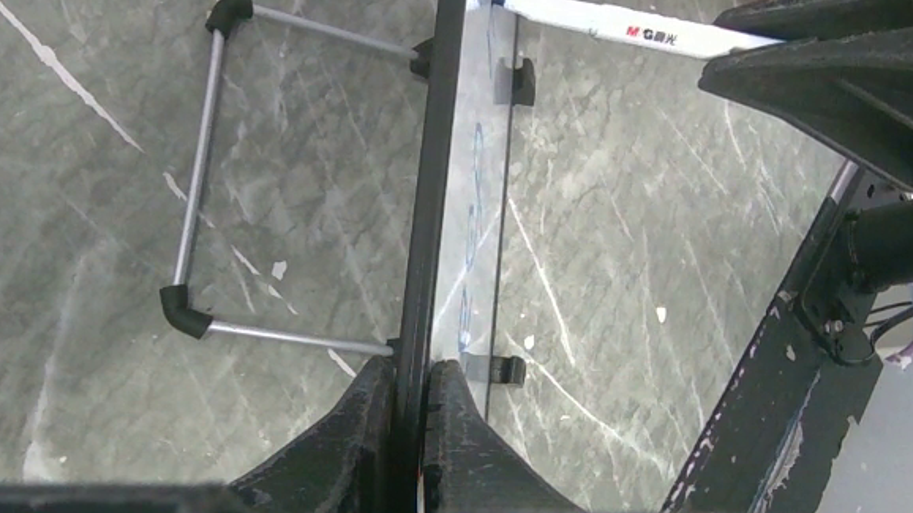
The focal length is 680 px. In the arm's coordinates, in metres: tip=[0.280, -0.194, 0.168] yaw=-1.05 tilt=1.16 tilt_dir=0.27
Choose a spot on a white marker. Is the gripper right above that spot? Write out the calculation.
White marker: pixel (610, 22)
Going straight down, the gripper lands at: (240, 400)
Error right in the picture ≈ 0.061 m
Error up in the picture ≈ 0.106 m
Picture right, in the arm's axes = (cos(yaw), sin(yaw)) = (cos(-1.05), sin(-1.05)) = (0.498, -0.867)
Picture up, in the arm's axes = (-sin(yaw), cos(yaw)) = (0.867, 0.498)
Move = error right · picture right + error up · picture up = 0.061 · (0.498, -0.867) + 0.106 · (0.867, 0.498) = (0.122, 0.000) m
Target = tip + move = (0.280, -0.194) + (0.122, 0.000) = (0.402, -0.194) m
Length of the move = √(0.122² + 0.000²) = 0.122 m
Lined up (within 0.02 m)? 0.122 ≥ 0.02, so no
